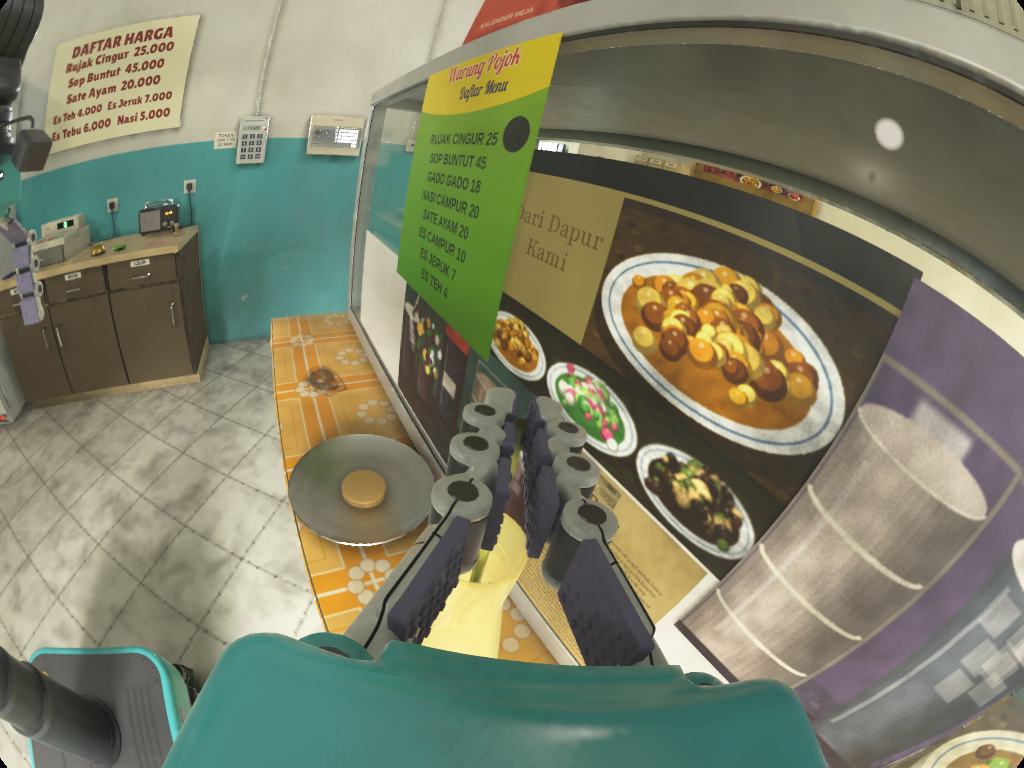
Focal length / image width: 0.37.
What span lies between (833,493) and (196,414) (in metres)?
2.173

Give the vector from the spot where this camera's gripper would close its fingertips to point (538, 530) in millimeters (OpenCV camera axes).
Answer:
(4, 19, -51)

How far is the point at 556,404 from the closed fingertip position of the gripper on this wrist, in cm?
2.0

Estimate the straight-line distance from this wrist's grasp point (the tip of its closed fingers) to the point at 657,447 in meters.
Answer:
0.104

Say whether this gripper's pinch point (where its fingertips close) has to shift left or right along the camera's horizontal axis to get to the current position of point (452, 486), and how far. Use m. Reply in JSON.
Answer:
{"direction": "left", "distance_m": 0.017}

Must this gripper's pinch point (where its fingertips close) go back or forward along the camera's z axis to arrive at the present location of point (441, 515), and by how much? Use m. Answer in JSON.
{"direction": "back", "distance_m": 0.063}

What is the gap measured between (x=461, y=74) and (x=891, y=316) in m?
0.449

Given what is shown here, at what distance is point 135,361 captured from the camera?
4.268 ft

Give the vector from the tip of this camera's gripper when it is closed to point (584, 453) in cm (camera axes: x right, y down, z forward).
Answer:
(4.8, 2.9, 11.4)

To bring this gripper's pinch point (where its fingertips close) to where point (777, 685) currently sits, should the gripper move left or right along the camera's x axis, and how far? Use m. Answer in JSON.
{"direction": "right", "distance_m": 0.036}

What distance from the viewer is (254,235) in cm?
182.3

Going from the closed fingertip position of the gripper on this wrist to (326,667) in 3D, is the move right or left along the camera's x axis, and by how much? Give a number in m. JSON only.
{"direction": "left", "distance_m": 0.024}

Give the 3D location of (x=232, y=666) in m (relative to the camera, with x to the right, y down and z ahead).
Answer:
(-0.031, 0.031, 0.026)

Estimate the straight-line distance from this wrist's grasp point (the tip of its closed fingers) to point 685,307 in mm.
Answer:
112

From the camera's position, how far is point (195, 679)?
1.816 feet

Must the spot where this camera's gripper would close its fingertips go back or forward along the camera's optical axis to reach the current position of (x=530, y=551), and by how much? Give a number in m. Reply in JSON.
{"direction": "back", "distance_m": 0.048}

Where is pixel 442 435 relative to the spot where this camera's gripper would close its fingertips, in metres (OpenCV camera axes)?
(-0.090, 0.044, 0.320)

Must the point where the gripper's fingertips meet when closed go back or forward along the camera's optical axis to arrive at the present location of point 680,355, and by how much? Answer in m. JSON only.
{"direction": "forward", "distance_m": 0.042}

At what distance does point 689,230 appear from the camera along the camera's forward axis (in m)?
0.173

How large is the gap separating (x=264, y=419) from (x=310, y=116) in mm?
1722
